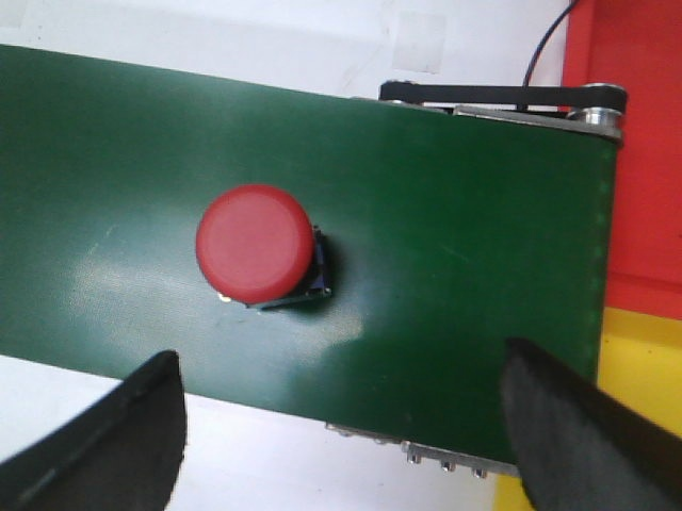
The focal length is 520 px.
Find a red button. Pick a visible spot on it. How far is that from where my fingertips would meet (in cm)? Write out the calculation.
Where the fingertips would meet: at (351, 387), depth: about 11.7 cm
Red button: at (254, 234), depth: about 16.6 cm
Ahead = object depth - fingertip depth = 16.6 - 11.7 = 4.9 cm
Right of the fingertips: about -2.9 cm
Down from the fingertips: about -3.5 cm
Distance = sqrt(ahead^2 + right^2 + down^2) = sqrt(4.9^2 + (-2.9)^2 + (-3.5)^2) = 6.7 cm
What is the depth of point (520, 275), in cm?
23.4
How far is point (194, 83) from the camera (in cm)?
25.9
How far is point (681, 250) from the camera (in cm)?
29.6
